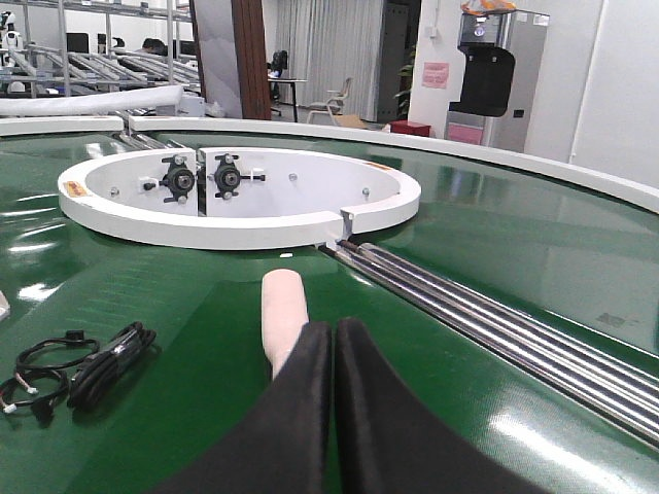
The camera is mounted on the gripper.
What's the sideways correction so the jaws line up with the broom at <283, 307>? Roughly is fine.
left by 4 cm
tcp to the broom at <283, 307> along the approach axis, how far
Roughly is fine.
around 27 cm
